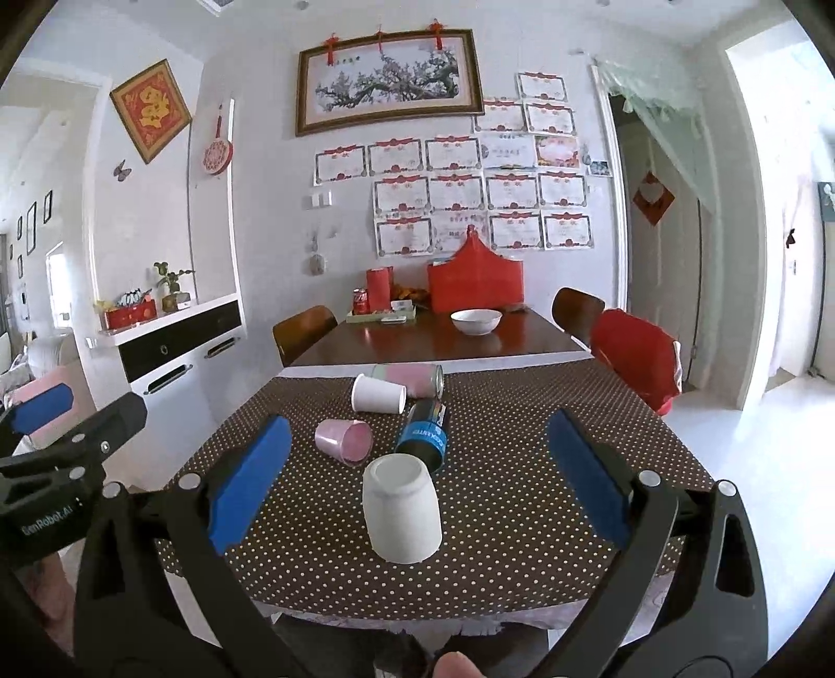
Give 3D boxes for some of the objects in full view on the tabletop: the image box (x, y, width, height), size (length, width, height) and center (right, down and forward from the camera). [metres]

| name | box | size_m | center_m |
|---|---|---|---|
| white ceramic cup | [363, 454, 80, 110] | [0.066, 0.061, 0.107] | [-0.018, 0.181, 0.285] |

